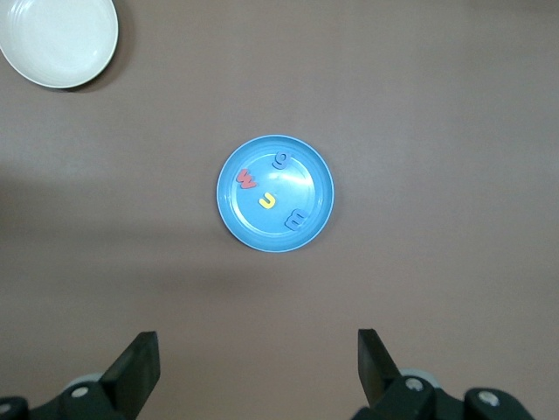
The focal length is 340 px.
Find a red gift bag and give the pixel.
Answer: Can't see any red gift bag.
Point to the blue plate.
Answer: column 307, row 165
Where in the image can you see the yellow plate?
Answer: Not in the image.
